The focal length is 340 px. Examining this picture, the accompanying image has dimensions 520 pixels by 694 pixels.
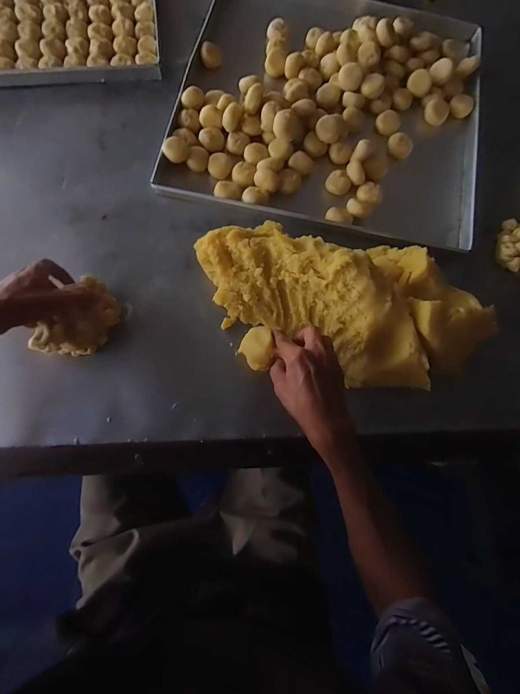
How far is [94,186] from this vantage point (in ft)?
1.808

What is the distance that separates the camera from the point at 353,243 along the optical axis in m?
0.541

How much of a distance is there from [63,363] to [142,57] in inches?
21.47

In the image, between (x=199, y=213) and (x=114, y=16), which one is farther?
(x=114, y=16)

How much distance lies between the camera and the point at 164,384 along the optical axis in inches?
19.12

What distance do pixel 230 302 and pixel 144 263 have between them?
0.490 feet

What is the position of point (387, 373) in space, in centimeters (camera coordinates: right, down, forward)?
(17.0, 3.6, 45.7)

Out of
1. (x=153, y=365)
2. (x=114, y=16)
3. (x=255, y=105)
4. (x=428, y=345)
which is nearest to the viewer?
(x=428, y=345)

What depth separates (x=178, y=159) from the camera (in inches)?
21.69

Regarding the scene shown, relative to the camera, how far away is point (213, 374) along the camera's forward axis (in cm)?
48.8

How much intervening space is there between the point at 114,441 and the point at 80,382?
3.86 inches

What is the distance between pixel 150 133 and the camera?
594 mm

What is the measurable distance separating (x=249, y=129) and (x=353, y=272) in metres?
0.334

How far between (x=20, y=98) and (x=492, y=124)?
2.793 feet

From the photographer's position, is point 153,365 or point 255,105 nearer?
point 153,365

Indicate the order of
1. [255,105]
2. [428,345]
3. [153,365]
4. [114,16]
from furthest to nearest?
1. [114,16]
2. [255,105]
3. [153,365]
4. [428,345]

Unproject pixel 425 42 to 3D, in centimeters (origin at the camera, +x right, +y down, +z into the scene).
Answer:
(30.2, -55.5, 62.6)

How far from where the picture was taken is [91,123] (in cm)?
58.6

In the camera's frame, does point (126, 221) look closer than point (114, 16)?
Yes

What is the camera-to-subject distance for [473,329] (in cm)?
45.0

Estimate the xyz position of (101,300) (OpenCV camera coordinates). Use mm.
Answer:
(-216, -63, 466)

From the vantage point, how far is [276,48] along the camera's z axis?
61.9 centimetres

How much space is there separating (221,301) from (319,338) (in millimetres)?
164
